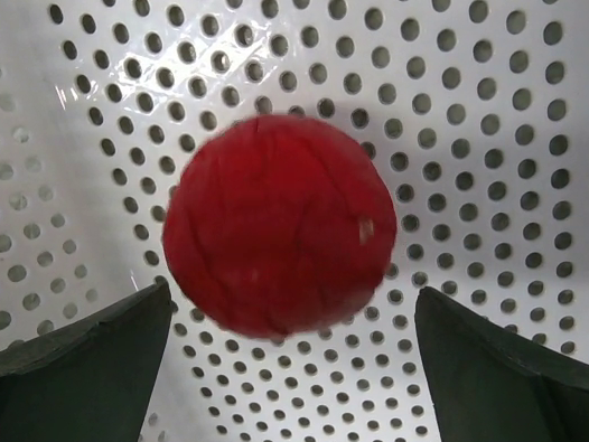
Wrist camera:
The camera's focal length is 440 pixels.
The red wrinkled toy fruit — depth, in cm? Round it.
Answer:
12
Would the tool's pointing direction hit within 4 cm of the white basket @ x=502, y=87? Yes or no?
Answer:
no
